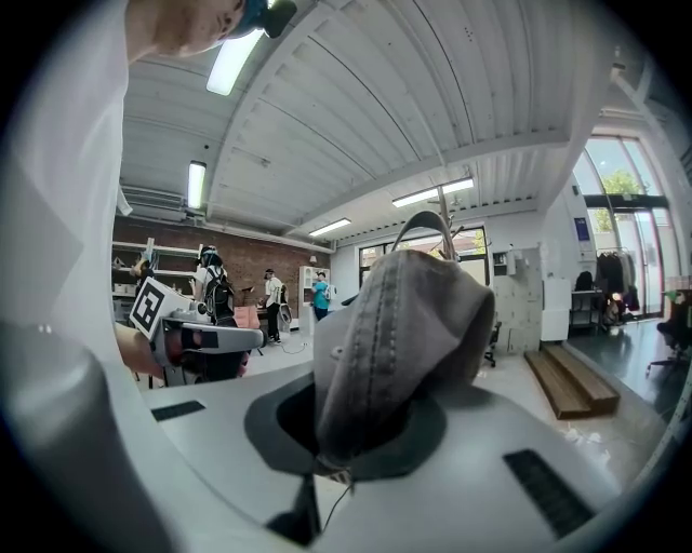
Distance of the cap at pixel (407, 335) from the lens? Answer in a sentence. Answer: The camera sees the cap at pixel (407, 335) at a depth of 0.06m.
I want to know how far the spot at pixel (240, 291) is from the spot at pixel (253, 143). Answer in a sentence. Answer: The estimated distance from the spot at pixel (253, 143) to the spot at pixel (240, 291) is 3.36m.
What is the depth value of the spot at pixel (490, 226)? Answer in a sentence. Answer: Along the camera's viewing axis, the spot at pixel (490, 226) is 2.88m out.
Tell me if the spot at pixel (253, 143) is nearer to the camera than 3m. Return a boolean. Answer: True
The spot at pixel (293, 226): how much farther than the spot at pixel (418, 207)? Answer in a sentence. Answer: Taking the spot at pixel (418, 207) as the reference, the spot at pixel (293, 226) is farther away by 0.62m.
